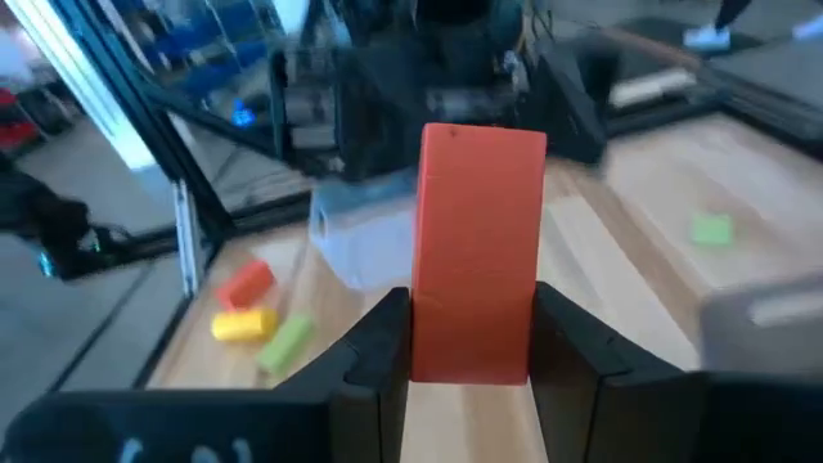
Operator: Looking from the camera, where would a wedge on the red block seen at (484,161) stop it from drifting sideways into the yellow block seen at (250,326), right or left?
A) right B) left
Robot: B
Operator: For the green block seen at (275,358) to be kept by the crop, which half of the frame should be trimmed off, left or right?
A) right B) left
Robot: A
Operator: From the camera's view, to catch the green block seen at (275,358) before it topples sideways into the red block seen at (484,161), put the support on its left or right side?
A) right B) left
Robot: A
Operator: Ranking the objects by how close they appear to the image's bottom edge, closest first, does the green block seen at (275,358) rank above the red block seen at (484,161)?
A) yes B) no
Robot: A
Operator: Sorting objects by depth in ascending order, with depth measured from the camera, which comes first, the red block seen at (484,161) or the yellow block seen at (250,326)?
A) the yellow block B) the red block
Robot: B
Operator: Comparing closeness to the camera, which of these claims is accurate: the yellow block seen at (250,326) is nearer or the red block seen at (484,161) is nearer?
A) the yellow block is nearer B) the red block is nearer
Robot: B
